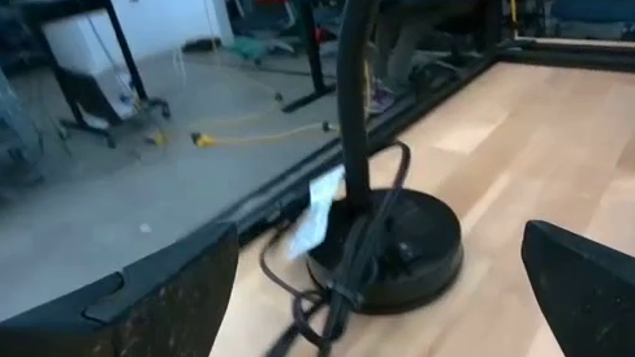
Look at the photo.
is the camera less than 4.7 metres away from pixel (46, 3)
[A] No
[B] Yes
=> [B] Yes
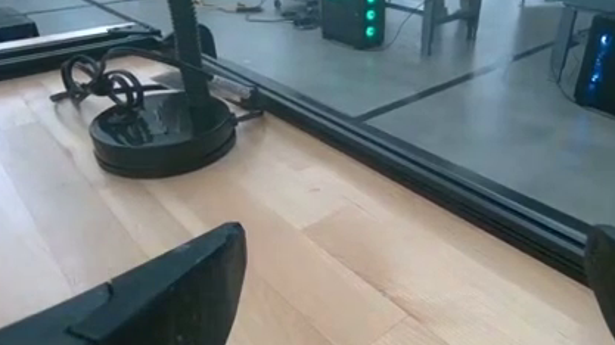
is the camera less than 3 metres away from pixel (559, 159)
[A] No
[B] Yes
=> [B] Yes
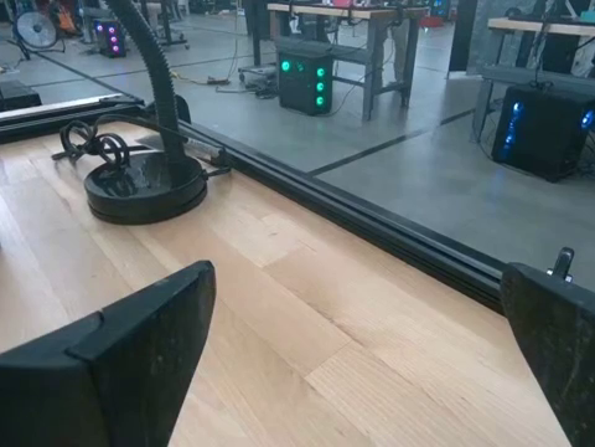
is the camera less than 0.9 metres away from pixel (524, 106)
[A] No
[B] Yes
=> [A] No
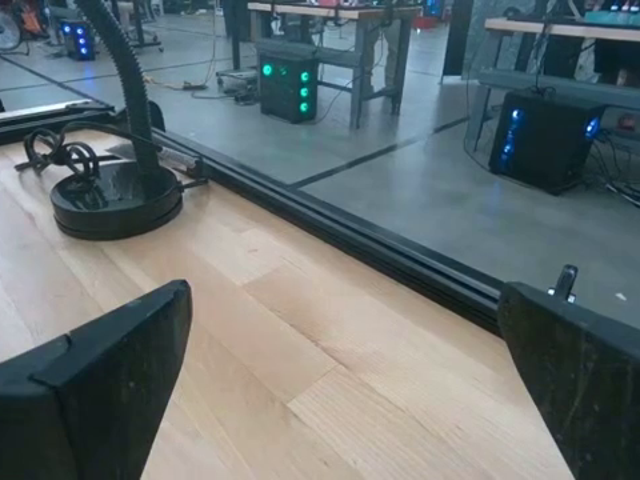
is the camera less than 6 metres away from pixel (539, 68)
[A] Yes
[B] No
=> [A] Yes
